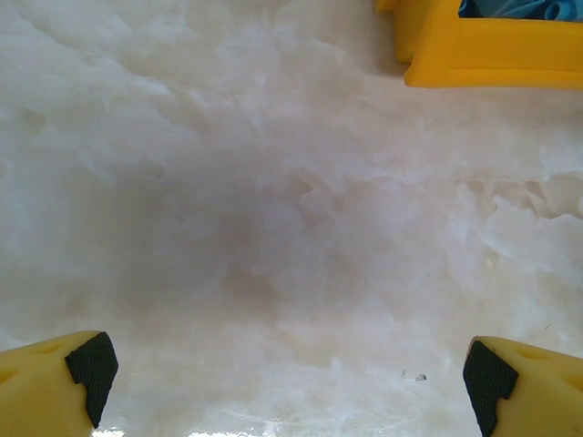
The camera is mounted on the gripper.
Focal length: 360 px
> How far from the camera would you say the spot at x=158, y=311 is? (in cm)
roughly 15.4 cm
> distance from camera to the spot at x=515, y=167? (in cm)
roughly 19.6 cm
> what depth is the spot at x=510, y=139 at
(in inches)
roughly 7.8 in
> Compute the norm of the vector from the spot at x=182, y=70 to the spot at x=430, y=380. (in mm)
roughly 191 mm
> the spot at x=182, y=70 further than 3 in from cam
yes
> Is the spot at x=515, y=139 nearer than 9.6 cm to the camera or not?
no
